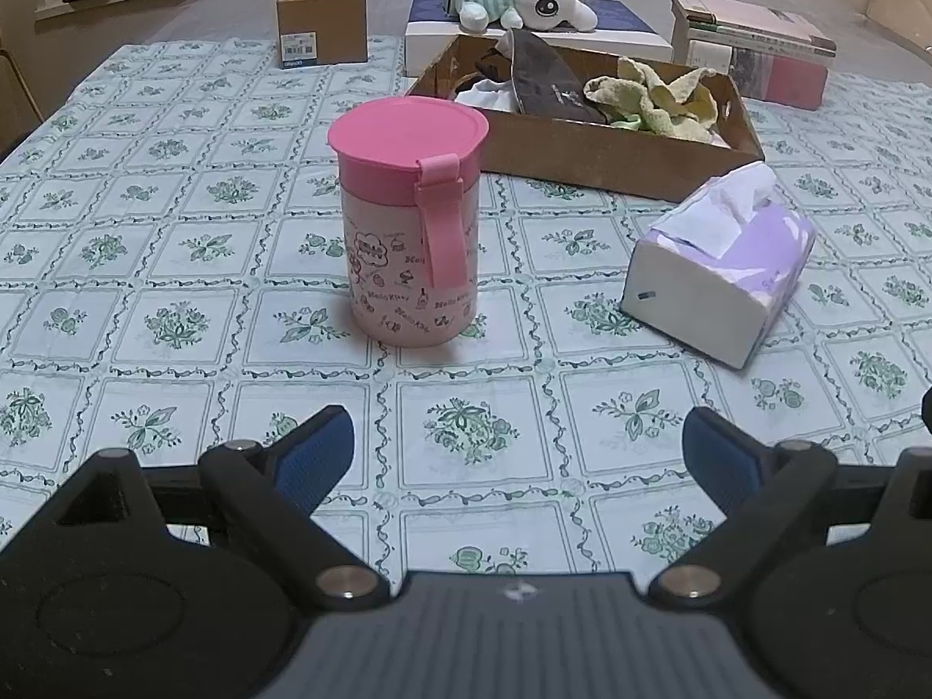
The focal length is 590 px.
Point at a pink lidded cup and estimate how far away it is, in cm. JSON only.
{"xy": [408, 222], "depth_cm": 31.2}
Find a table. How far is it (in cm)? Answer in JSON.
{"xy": [103, 151], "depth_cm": 51.9}
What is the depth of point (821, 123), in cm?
72.7
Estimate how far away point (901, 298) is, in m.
0.45
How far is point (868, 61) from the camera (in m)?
1.10
